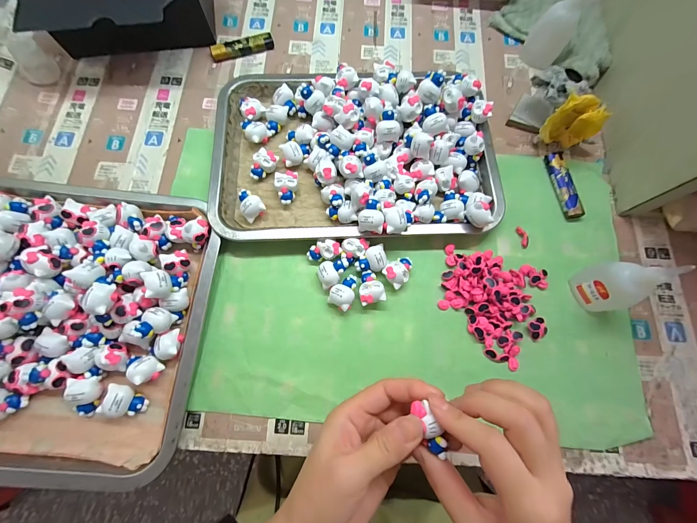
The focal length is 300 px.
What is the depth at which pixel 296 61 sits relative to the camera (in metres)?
0.395

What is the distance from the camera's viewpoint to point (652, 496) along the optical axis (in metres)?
0.911

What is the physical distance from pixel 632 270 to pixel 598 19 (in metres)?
0.339

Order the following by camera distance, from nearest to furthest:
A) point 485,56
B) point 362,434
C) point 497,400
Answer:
point 497,400 → point 362,434 → point 485,56

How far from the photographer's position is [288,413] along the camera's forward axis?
0.913 feet

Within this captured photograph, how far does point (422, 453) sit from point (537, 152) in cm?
36.0

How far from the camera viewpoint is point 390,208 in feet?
0.956

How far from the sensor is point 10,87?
35.9 cm

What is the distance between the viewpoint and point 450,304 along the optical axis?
1.004 feet

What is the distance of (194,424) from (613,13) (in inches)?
26.13

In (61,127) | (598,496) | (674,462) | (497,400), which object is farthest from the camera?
(598,496)

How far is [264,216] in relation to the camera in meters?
0.327

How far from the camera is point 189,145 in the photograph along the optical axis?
356 millimetres

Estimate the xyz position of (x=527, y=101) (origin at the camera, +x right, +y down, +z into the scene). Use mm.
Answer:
(219, -195, 368)

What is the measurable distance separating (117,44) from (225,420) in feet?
1.517

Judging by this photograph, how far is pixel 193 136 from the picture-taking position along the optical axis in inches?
14.18

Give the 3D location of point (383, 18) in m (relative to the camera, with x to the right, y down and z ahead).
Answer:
(0.050, -0.340, 0.420)

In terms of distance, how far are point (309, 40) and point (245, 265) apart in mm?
320

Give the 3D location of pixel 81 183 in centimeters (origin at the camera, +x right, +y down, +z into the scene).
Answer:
(-30.4, -8.8, 34.2)

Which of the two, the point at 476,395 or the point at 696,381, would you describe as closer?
the point at 476,395

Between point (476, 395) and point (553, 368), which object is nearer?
point (476, 395)

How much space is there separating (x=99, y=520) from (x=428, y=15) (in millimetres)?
1477

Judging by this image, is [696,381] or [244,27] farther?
[244,27]
